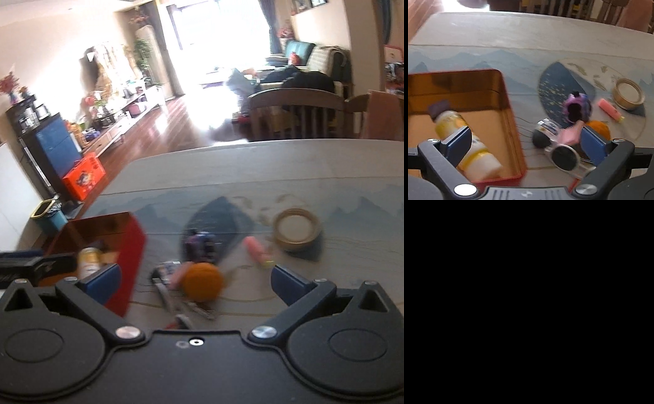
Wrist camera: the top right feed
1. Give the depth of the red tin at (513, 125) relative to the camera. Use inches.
10.8 in.
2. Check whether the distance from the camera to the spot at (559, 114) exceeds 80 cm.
No.
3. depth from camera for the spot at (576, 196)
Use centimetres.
6.1 cm.
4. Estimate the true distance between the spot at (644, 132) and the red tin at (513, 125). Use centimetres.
27.2 cm.
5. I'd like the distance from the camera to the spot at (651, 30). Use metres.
1.071 m.
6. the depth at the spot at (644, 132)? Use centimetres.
37.0 cm.
